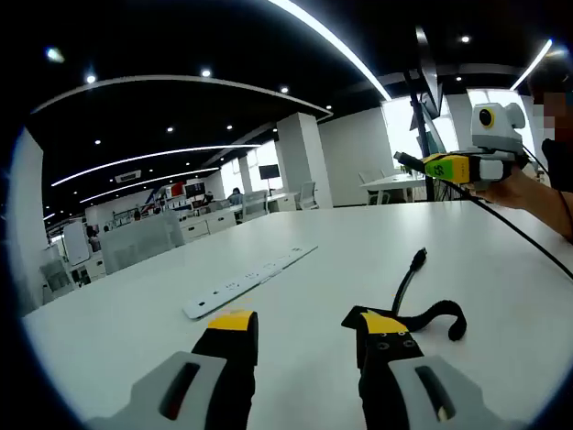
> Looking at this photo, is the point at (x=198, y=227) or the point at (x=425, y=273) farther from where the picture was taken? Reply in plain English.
The point at (x=198, y=227) is the more distant one.
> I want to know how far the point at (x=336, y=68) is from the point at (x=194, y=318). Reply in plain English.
That's roughly 12.6 ft.
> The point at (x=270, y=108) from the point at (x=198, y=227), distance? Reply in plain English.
Looks like 10.9 ft.
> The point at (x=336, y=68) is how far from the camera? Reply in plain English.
Close to 8.8 ft.
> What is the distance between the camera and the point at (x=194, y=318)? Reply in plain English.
Roughly 0.7 ft from the viewpoint.
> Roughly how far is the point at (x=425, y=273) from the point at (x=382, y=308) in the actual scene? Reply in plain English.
roughly 0.3 ft
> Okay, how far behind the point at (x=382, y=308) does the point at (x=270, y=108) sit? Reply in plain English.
12.7 ft, approximately.
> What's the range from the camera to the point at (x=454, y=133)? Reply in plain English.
Close to 9.3 ft.
